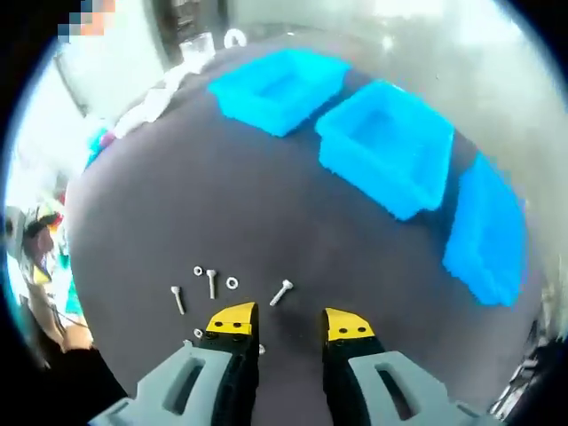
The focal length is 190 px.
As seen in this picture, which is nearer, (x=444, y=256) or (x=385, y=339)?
(x=385, y=339)

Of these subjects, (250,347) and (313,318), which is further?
(313,318)

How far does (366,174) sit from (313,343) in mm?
150

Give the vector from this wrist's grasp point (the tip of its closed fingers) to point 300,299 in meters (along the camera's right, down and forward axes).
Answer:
(-0.007, 0.009, 0.012)

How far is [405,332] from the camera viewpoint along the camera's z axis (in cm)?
12.5

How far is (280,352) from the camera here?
12.2 cm

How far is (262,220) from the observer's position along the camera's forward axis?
0.164 metres

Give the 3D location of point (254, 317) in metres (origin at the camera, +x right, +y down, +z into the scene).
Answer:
(-0.021, 0.051, 0.087)

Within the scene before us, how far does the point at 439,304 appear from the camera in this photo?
0.131m

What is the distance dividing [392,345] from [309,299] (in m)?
0.090

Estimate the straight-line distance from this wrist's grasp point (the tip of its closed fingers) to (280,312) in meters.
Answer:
0.030

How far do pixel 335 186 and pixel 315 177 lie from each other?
2.2 centimetres

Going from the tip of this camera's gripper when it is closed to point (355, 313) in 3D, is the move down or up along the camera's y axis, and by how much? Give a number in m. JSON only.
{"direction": "down", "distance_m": 0.022}

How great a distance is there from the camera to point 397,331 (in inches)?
4.95

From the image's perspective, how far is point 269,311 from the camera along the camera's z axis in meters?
0.135

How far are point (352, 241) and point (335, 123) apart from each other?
10.5 centimetres

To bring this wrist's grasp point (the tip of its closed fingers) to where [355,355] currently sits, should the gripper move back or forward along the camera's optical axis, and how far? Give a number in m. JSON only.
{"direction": "back", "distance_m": 0.070}

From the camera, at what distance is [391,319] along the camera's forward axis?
0.131 m

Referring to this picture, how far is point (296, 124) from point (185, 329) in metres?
0.246

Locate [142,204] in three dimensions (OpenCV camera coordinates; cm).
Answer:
(-18.1, -1.7, 16.9)

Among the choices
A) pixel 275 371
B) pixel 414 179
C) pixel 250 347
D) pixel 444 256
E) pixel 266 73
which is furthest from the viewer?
pixel 266 73

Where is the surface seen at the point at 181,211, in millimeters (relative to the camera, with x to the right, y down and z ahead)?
(-115, -7, 166)

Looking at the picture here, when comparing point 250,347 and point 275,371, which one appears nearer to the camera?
point 250,347

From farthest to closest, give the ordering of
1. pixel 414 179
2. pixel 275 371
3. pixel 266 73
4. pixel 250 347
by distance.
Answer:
pixel 266 73 → pixel 414 179 → pixel 275 371 → pixel 250 347

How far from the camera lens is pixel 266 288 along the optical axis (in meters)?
0.142

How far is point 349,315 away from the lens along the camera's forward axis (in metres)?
0.090

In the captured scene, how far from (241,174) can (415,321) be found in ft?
0.733
